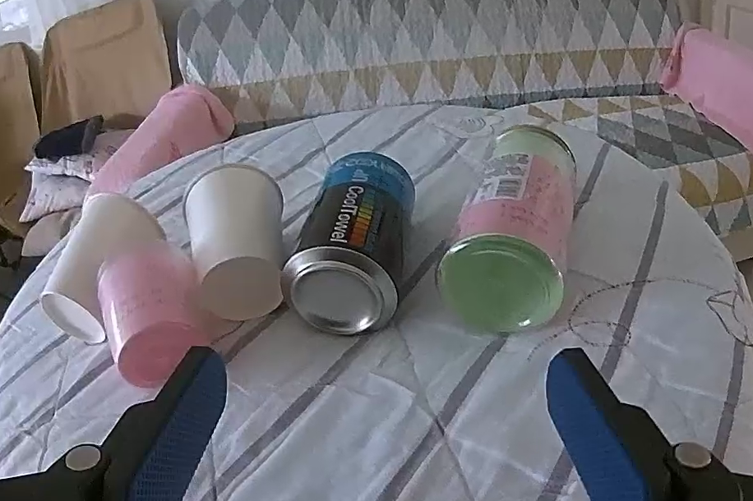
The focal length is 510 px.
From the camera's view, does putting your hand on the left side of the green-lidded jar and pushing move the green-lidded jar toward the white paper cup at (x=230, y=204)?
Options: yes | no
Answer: no
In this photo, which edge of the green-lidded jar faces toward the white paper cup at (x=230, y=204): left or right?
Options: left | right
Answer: left
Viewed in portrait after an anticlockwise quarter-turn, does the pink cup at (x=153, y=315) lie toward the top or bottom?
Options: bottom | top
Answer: bottom
